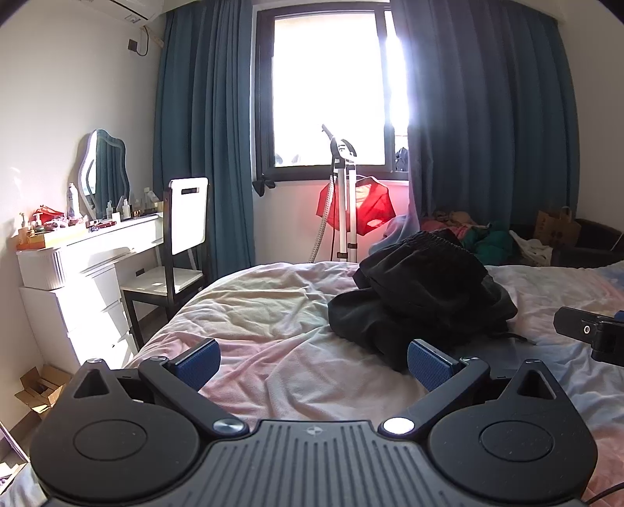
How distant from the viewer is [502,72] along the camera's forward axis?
129.9 cm

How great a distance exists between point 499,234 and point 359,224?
0.747 metres

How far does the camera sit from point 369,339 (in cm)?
43.3

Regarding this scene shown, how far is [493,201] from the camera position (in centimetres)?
162.4

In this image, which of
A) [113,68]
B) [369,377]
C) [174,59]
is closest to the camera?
[369,377]

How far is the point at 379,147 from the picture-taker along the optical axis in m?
1.844

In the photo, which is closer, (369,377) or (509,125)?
(369,377)

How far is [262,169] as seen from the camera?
6.360ft

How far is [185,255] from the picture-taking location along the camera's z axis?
1.890 metres

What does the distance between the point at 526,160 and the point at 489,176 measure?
0.356 m

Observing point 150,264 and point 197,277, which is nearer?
point 197,277

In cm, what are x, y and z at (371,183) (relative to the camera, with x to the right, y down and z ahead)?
(29.0, -46.0, 144.0)

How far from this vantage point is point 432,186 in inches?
62.46

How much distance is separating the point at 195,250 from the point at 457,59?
2.193m

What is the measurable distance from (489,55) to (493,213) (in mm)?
1141

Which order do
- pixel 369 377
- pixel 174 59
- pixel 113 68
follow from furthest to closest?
pixel 174 59, pixel 113 68, pixel 369 377

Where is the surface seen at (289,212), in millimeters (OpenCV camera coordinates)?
(-167, -403, 1910)

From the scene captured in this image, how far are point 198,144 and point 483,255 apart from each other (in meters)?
1.888

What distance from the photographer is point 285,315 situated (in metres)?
0.562

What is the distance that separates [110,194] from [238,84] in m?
1.088

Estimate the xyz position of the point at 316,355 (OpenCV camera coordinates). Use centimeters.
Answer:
(0.3, 12.7, 43.8)

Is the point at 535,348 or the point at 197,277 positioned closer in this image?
the point at 535,348

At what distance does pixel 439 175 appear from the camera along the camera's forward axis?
158.0 cm
